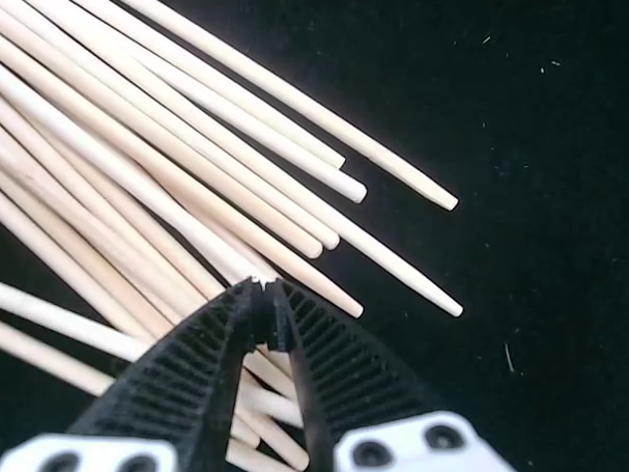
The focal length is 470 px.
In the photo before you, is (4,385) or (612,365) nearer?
(4,385)

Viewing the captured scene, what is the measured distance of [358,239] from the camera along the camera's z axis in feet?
0.47

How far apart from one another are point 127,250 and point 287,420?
0.07 metres

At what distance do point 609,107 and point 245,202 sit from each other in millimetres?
130

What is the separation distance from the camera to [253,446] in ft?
0.45

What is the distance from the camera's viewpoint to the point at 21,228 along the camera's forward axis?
5.08 inches

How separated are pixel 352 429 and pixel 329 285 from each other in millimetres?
61

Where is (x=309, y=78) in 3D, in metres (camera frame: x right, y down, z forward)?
(-0.002, -0.050, 0.149)

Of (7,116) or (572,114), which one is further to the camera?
(572,114)

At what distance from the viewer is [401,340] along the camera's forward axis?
146 millimetres

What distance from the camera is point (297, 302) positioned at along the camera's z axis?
12.0cm

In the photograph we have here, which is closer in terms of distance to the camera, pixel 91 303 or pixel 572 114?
pixel 91 303

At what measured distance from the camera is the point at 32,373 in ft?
0.42

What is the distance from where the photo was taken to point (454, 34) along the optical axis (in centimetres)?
15.8

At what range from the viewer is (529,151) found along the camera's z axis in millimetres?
158

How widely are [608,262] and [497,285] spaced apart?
4.0cm

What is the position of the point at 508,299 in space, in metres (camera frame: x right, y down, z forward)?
(0.062, 0.020, 0.153)

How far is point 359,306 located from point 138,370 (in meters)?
0.07

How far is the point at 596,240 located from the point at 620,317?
1.04 inches

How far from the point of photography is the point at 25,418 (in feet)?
0.42

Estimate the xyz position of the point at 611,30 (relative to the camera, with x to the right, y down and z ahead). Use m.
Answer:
(0.105, -0.073, 0.167)
